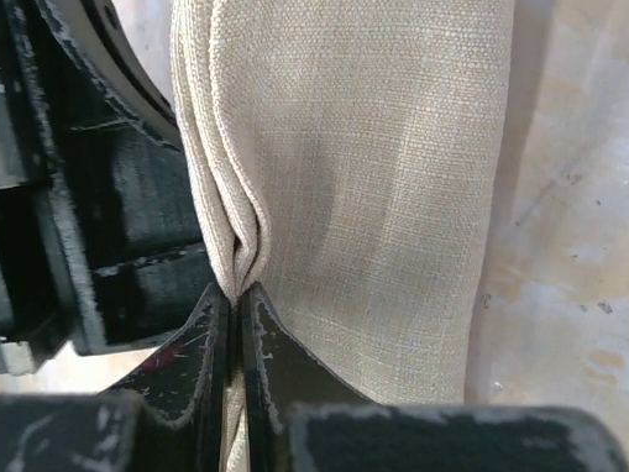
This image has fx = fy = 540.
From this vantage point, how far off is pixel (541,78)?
Close to 13.8 centimeters.
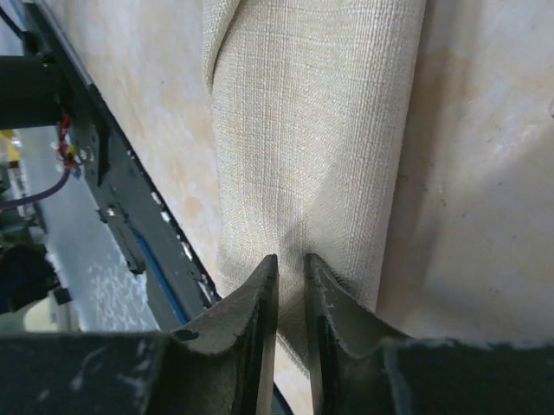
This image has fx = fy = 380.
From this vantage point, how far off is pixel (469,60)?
Close to 8.9 centimeters.
